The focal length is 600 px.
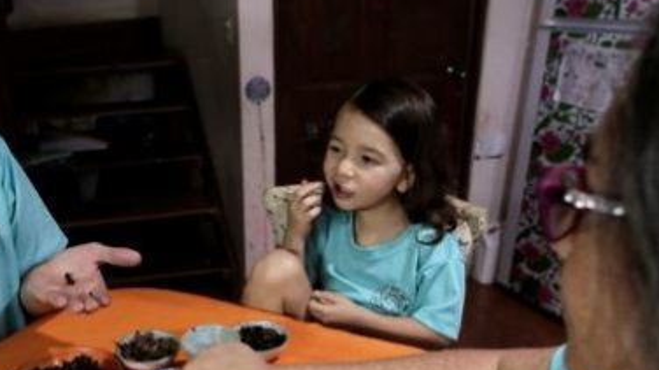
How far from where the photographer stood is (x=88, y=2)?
4634 mm

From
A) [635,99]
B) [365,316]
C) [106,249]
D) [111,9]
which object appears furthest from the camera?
[111,9]

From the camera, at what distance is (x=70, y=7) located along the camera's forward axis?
459cm

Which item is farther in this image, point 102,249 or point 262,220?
point 262,220

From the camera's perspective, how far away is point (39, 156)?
322 centimetres

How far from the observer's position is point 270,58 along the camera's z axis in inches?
121

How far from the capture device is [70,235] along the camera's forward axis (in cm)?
321

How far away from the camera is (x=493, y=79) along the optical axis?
3489mm

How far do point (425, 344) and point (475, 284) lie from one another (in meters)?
2.16

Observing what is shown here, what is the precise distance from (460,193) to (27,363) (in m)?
2.99

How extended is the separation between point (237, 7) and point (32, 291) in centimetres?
198

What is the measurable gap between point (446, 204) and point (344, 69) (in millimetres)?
1564

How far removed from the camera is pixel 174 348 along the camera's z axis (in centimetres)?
113

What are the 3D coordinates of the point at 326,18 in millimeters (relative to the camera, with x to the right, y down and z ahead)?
(-24, -857, 3148)

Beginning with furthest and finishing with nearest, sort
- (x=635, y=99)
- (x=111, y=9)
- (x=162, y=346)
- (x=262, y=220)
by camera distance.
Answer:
1. (x=111, y=9)
2. (x=262, y=220)
3. (x=162, y=346)
4. (x=635, y=99)

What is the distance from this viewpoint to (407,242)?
183cm

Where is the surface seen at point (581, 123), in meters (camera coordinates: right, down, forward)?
(1.19, -0.29, 3.11)

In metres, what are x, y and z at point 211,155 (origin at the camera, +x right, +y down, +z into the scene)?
(-0.79, -0.20, 3.92)

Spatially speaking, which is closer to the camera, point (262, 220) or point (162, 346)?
point (162, 346)

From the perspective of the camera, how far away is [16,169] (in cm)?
141

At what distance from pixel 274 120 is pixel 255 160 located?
0.24 meters

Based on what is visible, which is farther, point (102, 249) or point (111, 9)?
point (111, 9)

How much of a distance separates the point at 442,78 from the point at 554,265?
1157 millimetres
